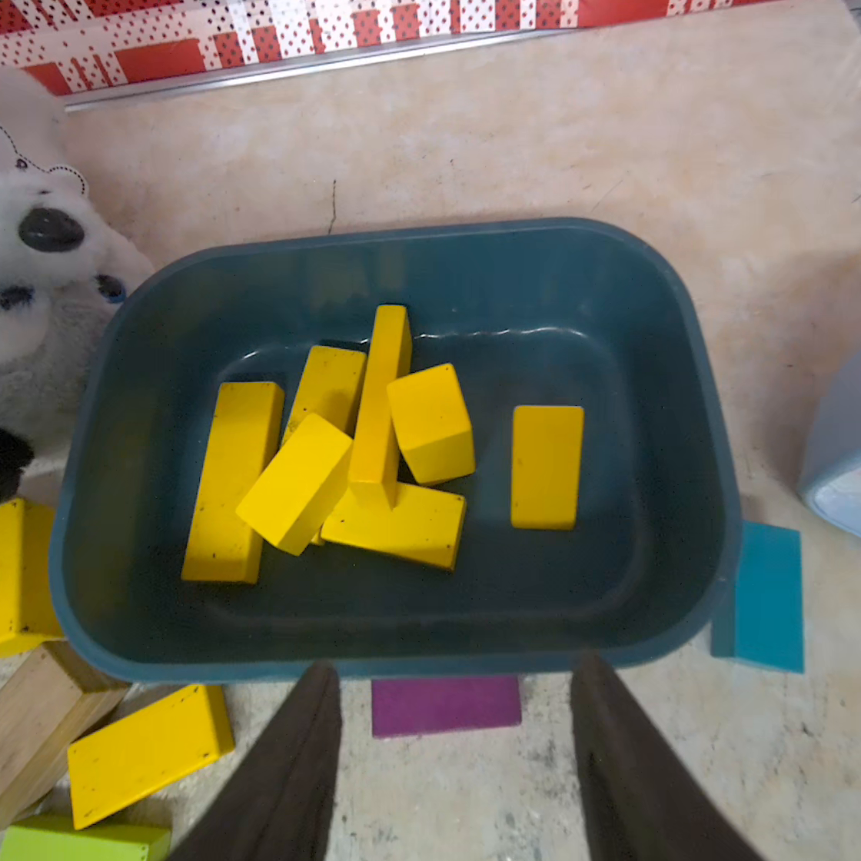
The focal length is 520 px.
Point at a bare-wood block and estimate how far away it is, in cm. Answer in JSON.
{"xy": [1, 766], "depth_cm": 19.5}
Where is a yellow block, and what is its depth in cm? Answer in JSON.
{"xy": [171, 739], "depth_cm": 20.7}
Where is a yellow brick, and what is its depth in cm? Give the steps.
Position in the image: (545, 426)
Edge pixels: (545, 529), (548, 405)
Apparent size = √((548 − 545)² + (529 − 405)²) = 124 px
Actual size ≈ 5.5 cm
Distance = focal length × actual size ÷ apparent size = 520 × 5.5 ÷ 124 = 23.1 cm
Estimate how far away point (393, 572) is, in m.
0.235
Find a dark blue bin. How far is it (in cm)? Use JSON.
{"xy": [555, 310], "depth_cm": 26.2}
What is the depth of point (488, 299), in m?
0.258
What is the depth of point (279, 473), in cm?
21.5
